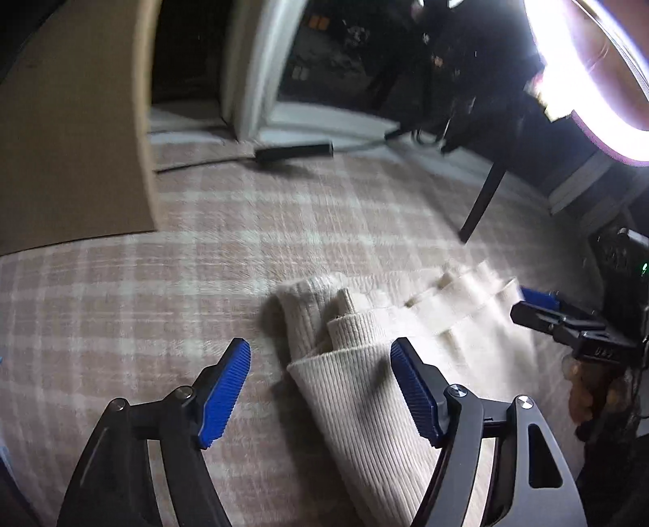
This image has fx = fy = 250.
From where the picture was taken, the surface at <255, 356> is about 138 mm away.
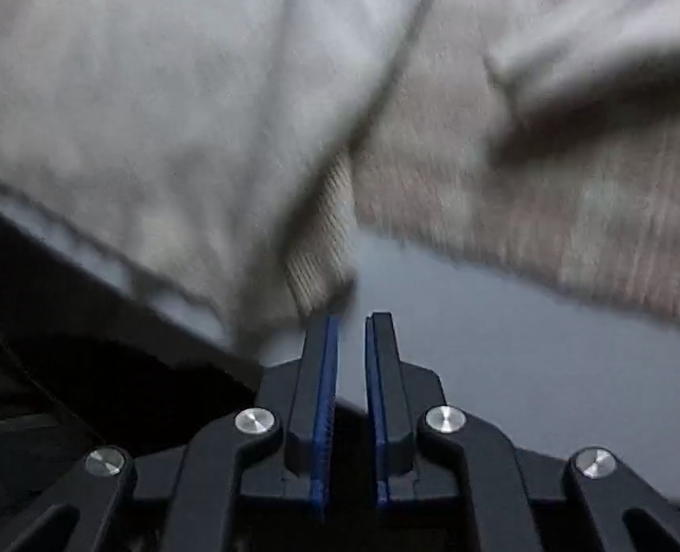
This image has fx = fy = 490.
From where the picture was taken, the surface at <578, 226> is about 173 mm away.
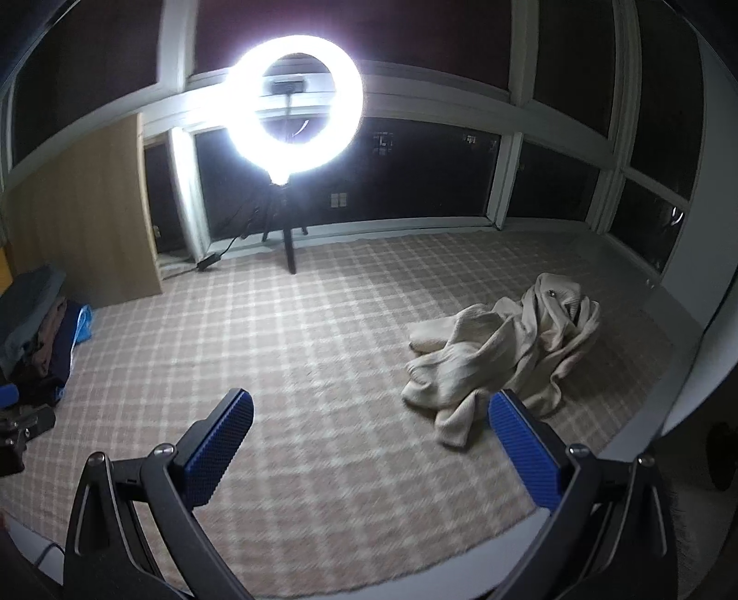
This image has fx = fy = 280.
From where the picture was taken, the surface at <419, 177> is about 730 mm away.
